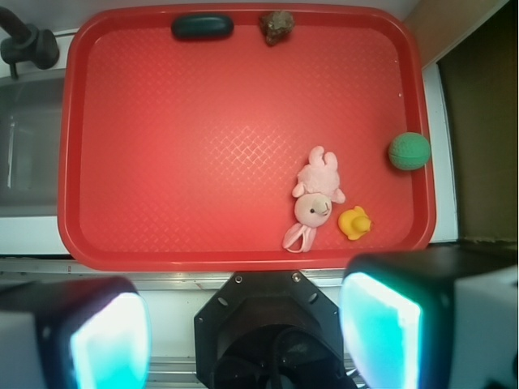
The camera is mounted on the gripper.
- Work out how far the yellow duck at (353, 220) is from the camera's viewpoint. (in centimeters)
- 29.4 cm
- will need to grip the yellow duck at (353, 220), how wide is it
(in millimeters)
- 33 mm
